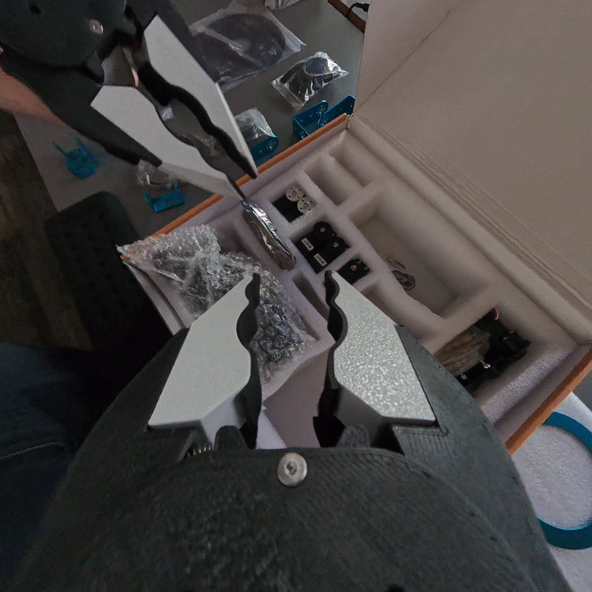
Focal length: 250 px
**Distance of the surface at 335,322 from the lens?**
Around 10.5 centimetres.

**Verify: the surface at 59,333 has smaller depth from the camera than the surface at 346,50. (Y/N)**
N.

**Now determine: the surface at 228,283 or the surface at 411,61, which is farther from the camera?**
The surface at 411,61.

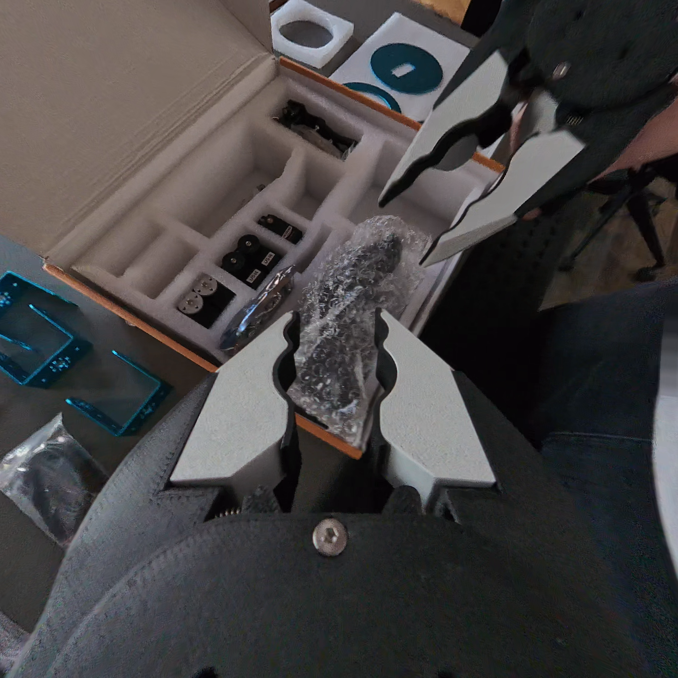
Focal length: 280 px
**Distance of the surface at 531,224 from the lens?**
Around 36.9 centimetres.

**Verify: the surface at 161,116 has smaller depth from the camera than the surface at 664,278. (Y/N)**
Y.

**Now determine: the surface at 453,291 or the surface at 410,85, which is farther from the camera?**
The surface at 410,85.

